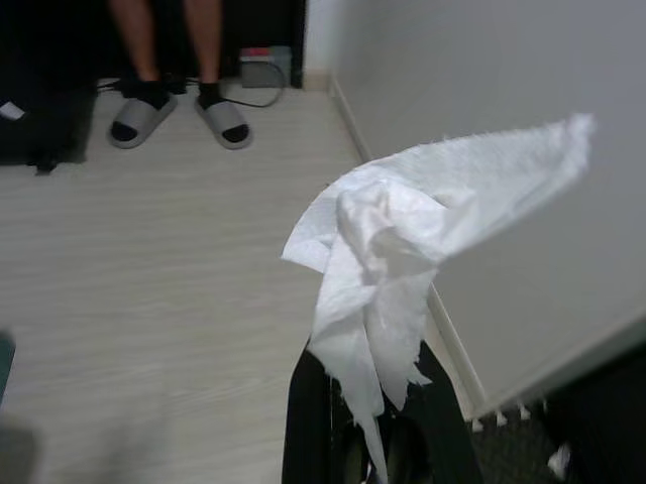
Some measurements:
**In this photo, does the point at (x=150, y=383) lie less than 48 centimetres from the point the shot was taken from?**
No

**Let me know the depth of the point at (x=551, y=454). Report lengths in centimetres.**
About 82.0 centimetres.

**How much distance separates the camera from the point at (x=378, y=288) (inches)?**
Estimated at 2.8 inches.

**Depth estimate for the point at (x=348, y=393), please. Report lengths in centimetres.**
Roughly 6.9 centimetres from the viewpoint.

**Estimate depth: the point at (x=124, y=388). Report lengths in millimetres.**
820 millimetres from the camera.

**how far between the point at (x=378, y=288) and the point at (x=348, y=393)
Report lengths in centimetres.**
The distance is about 1.8 centimetres.

